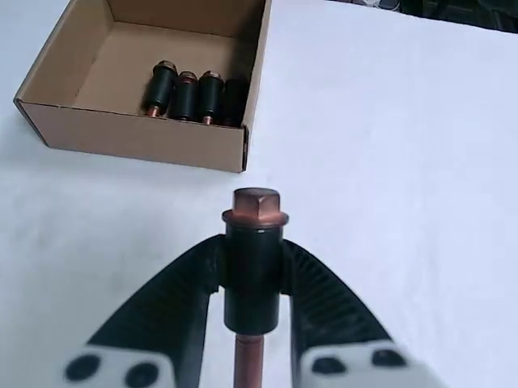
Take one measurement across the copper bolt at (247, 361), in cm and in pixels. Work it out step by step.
True size ≈ 1.0 cm
Edges: (235, 361), (262, 362)
Apparent size = √((262 − 235)² + (362 − 361)²) = 27 px
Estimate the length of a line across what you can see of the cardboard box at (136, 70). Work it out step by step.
True size ≈ 15.6 cm
Edges: (37, 57), (258, 86)
Apparent size = √((258 − 37)² + (86 − 57)²) = 223 px
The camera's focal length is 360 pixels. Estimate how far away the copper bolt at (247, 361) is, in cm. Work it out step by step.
Depth = focal length × true size / apparent size = 360 × 1.0 / 27 = 13.3 cm
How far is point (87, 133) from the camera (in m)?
0.256
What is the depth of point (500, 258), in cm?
26.0
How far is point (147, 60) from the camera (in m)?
0.330
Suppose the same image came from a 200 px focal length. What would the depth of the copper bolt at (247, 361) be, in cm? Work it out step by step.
Depth = focal length × true size / apparent size = 200 × 1.0 / 27 = 7.4 cm
